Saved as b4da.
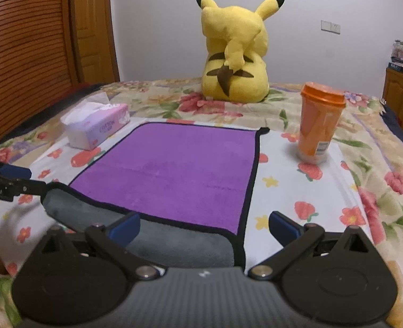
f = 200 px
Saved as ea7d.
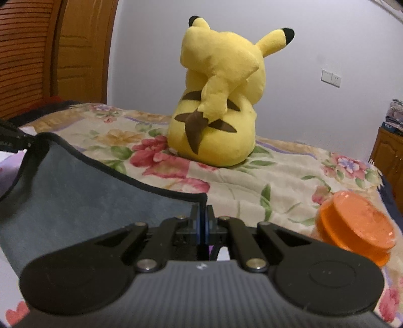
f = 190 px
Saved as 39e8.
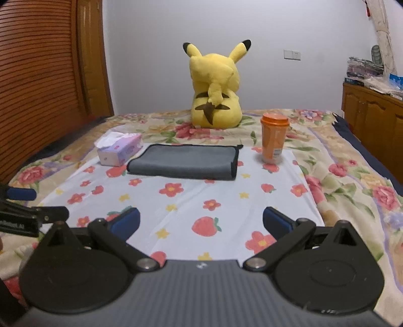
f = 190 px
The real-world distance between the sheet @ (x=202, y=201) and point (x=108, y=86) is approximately 2.06 meters.
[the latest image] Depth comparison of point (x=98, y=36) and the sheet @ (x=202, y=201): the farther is point (x=98, y=36).
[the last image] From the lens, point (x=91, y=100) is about 1.61 meters away.
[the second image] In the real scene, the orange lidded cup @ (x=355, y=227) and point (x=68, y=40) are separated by 1.78 meters, point to point.
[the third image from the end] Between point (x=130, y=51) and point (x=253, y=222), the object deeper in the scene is point (x=130, y=51).
